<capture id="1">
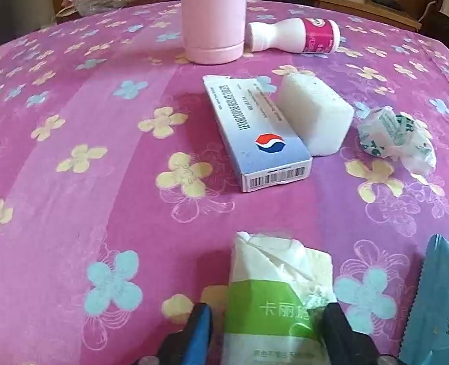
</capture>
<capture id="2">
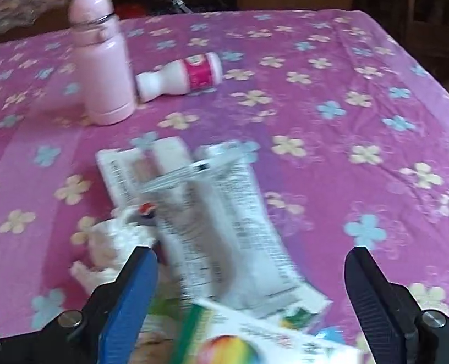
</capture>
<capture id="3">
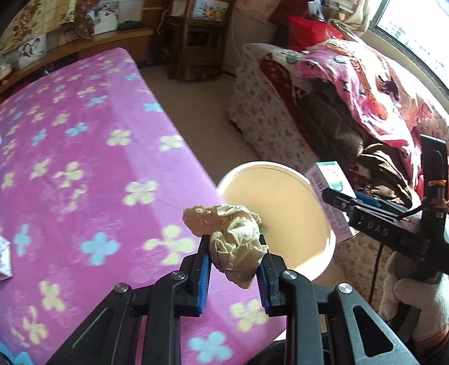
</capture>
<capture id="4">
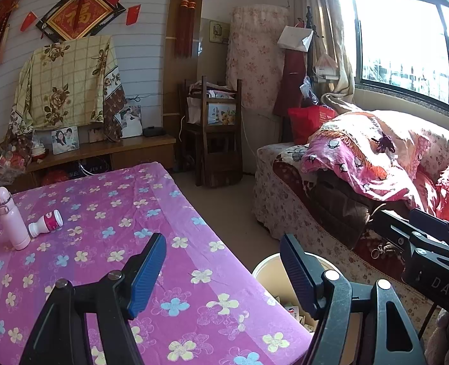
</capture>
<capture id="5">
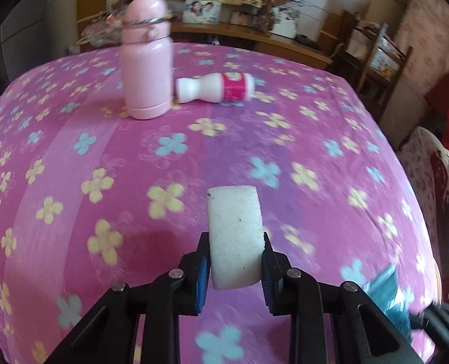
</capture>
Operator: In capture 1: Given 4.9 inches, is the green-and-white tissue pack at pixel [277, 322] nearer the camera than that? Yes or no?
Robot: yes
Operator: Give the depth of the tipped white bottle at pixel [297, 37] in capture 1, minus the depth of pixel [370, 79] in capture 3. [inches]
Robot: -6.2
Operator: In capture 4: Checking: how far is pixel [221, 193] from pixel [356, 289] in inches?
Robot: 59.3
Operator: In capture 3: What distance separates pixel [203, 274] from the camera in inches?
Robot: 3.1
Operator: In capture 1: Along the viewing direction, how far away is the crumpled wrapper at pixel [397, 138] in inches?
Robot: 6.8
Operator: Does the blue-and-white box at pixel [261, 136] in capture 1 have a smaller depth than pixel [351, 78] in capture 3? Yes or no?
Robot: yes
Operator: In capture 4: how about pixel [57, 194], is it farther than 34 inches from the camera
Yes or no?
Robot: no
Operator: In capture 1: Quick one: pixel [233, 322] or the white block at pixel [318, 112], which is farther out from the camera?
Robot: white block at pixel [318, 112]
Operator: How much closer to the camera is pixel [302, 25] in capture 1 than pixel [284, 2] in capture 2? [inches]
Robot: 40.7
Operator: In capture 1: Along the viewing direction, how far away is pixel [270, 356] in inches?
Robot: 3.5
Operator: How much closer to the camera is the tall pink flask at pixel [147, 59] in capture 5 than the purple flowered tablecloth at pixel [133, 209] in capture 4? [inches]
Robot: 13.8
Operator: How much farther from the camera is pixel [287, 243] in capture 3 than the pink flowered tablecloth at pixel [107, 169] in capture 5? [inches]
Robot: 12.1
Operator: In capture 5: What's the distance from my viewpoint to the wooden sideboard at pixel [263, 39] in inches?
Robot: 37.8
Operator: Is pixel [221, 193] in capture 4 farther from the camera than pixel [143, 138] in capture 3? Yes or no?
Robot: yes
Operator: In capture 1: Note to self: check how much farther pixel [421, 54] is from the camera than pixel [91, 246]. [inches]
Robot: 10.7
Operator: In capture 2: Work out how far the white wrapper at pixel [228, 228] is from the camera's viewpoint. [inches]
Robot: 8.6
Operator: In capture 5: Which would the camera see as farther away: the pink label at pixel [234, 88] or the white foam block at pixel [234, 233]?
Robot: pink label
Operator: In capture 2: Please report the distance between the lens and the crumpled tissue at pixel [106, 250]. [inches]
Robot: 9.0
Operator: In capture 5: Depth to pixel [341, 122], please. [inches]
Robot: 12.8
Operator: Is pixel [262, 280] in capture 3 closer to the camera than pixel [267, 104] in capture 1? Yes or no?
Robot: yes
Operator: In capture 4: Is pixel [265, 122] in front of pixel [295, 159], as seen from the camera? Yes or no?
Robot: no
